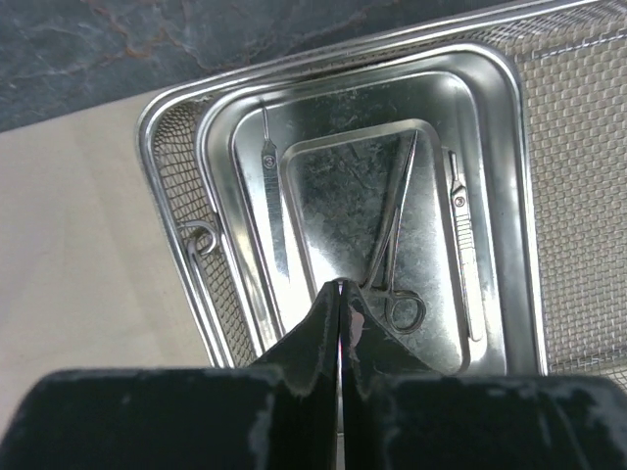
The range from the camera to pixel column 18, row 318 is 28.5 centimeters.
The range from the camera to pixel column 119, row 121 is 25.3 centimeters.
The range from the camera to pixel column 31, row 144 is 25.7 centimeters.
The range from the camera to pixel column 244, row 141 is 24.8 centimeters.
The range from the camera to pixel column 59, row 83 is 25.0 centimeters.
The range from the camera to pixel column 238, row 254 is 25.7 centimeters.
